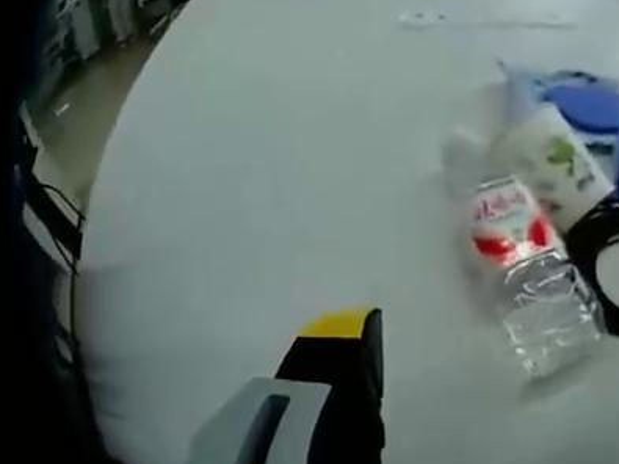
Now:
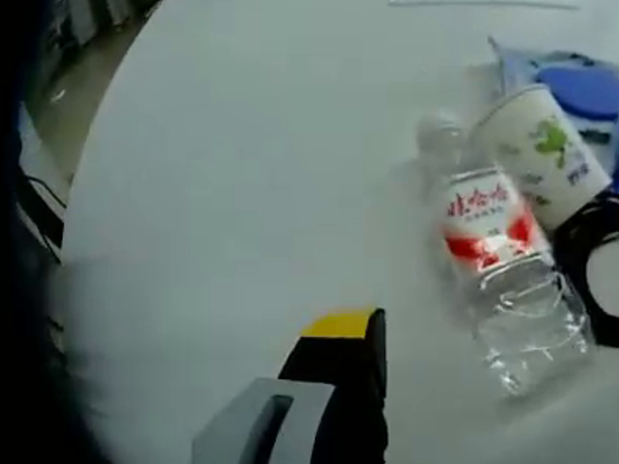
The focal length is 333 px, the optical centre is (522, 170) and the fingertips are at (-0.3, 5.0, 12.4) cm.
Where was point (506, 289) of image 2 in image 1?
[527, 279]
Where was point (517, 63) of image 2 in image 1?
[525, 83]
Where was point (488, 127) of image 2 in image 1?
[504, 142]
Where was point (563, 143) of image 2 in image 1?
[571, 155]
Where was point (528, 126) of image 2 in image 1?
[540, 140]
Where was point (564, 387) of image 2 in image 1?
[580, 373]
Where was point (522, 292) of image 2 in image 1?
[541, 282]
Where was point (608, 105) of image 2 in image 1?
[610, 120]
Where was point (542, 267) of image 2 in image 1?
[558, 261]
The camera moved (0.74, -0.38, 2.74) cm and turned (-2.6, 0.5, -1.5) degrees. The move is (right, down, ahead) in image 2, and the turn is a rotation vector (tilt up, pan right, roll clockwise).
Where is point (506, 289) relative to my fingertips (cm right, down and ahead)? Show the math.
In image 1: (527, 279)
Lens distortion: small
With the camera's turn undone = (527, 279) rotated by (2.6, -0.5, 1.5) degrees = (521, 263)
Disparity in y = 263 - 289 = -26 px
Pixels from centre = 263 - 170 = 93 px
Depth = (focal length × move down - pixels from centre × move ahead) / disparity = (333 × (-0.38) - 93 × 2.74) / (-26) = (-126.54 - 254.82) / (-26) = -381.36 / (-26) = 14.7 cm
Right of the camera ≈ -0.8 cm
Down from the camera ≈ 5.4 cm
Offset = (right, down, depth) - fingertips = (-0.8, 5.4, 14.7) - (-0.3, 5.0, 12.4) = (-0.5, 0.4, 2.3) cm
If I closed now, would that point be between the fingertips? no
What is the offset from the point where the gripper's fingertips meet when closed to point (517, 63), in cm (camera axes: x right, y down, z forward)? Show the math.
In image 1: (525, 83)
Lens distortion: small
With the camera's turn undone = (525, 83) rotated by (2.6, -0.5, 1.5) degrees = (525, 67)
Disparity in x = 525 - 517 = 8 px, too small to triangulate
Depth ≈ 31.7 cm
Right of the camera ≈ -0.5 cm
Down from the camera ≈ -10.6 cm
Offset = (right, down, depth) - fingertips = (-0.5, -10.6, 31.7) - (-0.3, 5.0, 12.4) = (-0.2, -15.6, 19.3) cm
If I closed now, would that point be between the fingertips? no
